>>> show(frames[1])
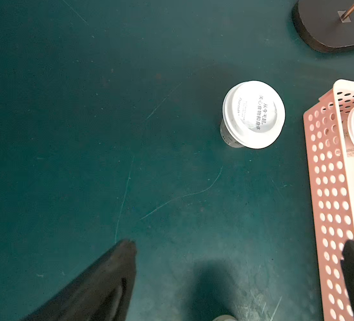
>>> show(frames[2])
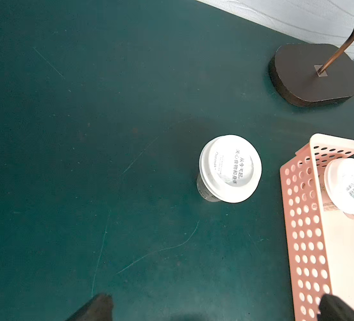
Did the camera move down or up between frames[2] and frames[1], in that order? Down.
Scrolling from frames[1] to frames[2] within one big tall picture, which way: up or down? Up.
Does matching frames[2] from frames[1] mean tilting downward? No.
